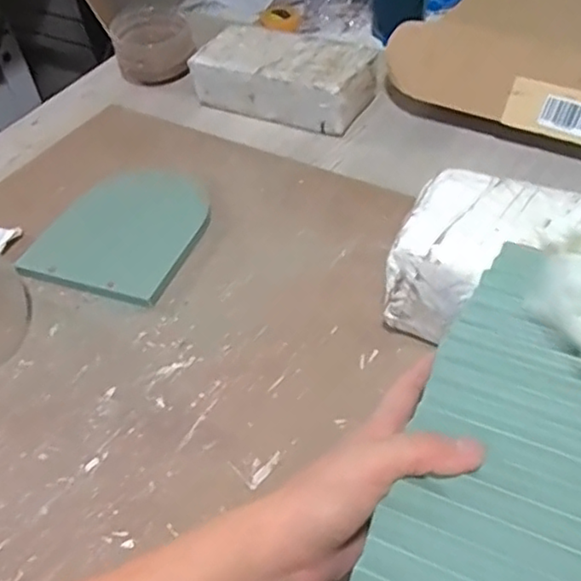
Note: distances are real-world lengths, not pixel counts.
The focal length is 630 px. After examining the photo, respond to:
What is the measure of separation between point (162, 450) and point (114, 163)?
37.9 centimetres

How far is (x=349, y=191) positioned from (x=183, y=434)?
0.308 m

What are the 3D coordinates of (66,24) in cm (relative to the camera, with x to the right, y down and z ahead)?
(-50.8, -60.5, 146.5)

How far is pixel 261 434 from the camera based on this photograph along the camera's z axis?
471 millimetres

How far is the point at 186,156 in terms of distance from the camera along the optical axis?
724mm

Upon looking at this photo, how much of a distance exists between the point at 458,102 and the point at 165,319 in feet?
1.248

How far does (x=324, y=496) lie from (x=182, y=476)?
19.1cm

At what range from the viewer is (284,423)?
47.4cm

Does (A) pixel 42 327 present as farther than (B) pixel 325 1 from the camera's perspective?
No

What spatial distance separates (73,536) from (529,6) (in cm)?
66.7

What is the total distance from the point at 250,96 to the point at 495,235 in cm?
41.6

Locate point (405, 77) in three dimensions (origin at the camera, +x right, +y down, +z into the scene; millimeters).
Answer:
(130, -239, 713)

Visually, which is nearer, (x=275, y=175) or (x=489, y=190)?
(x=489, y=190)

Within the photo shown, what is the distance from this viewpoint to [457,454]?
294mm

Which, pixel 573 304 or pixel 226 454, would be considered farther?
pixel 226 454

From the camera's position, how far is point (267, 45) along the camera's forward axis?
2.458ft

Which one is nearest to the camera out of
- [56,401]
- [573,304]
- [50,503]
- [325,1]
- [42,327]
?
[573,304]

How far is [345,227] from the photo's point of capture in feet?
2.019

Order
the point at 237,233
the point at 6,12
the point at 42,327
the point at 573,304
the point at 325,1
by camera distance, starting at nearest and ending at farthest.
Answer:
1. the point at 573,304
2. the point at 42,327
3. the point at 237,233
4. the point at 325,1
5. the point at 6,12

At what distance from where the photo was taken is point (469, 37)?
2.232 feet

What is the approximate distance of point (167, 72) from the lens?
32.37 inches

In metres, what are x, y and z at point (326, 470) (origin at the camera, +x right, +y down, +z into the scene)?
(0.017, 0.084, 0.295)

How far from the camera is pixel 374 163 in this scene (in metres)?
0.687
